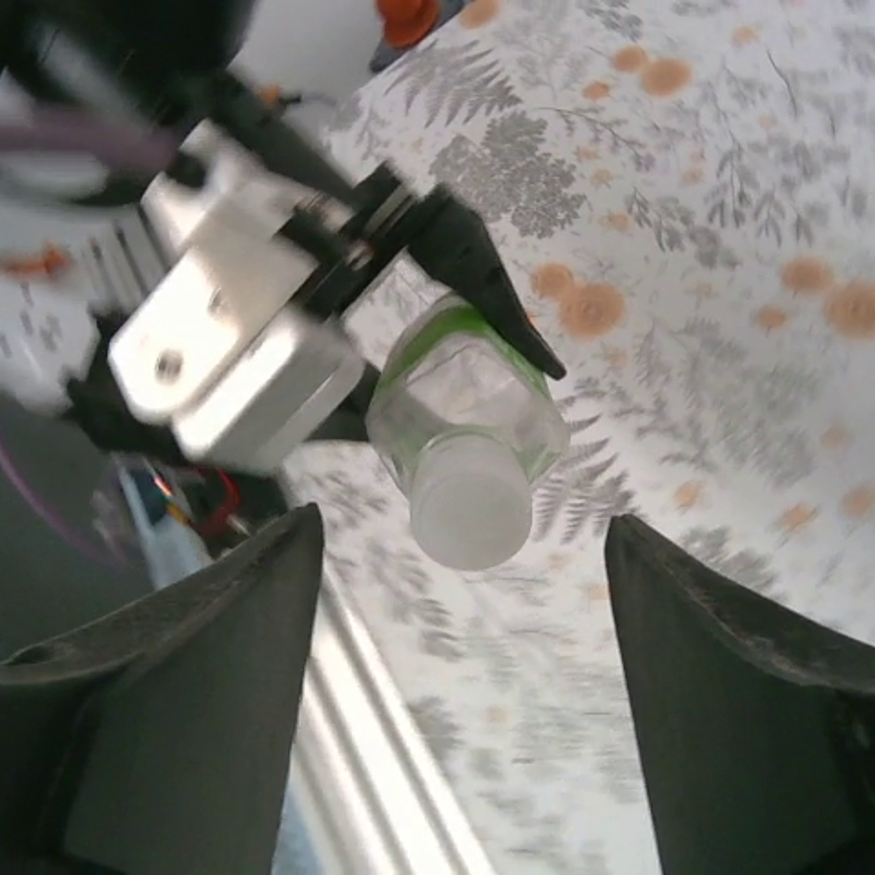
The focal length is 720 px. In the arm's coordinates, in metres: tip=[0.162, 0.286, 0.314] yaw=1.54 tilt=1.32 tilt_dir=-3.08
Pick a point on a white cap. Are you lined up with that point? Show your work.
White cap: at (471, 483)
Spot straight below the gripper: (648, 682)
Offset right in the image ≈ -0.008 m
Offset up in the image ≈ 0.020 m
Image right, in the arm's axes = (cos(yaw), sin(yaw)) = (cos(1.54), sin(1.54)) = (0.031, 1.000)
Image up, in the arm's axes = (-sin(yaw), cos(yaw)) = (-1.000, 0.031)
Move = offset right * image right + offset up * image up = -0.008 * (0.031, 1.000) + 0.020 * (-1.000, 0.031) = (-0.020, -0.007) m
New position = tip + move = (0.162, 0.286) + (-0.020, -0.007) = (0.142, 0.279) m
Distance to move = sqrt((-0.020)^2 + (-0.007)^2) = 0.021 m
Lined up (within 0.02 m)? 0.021 >= 0.02, so no
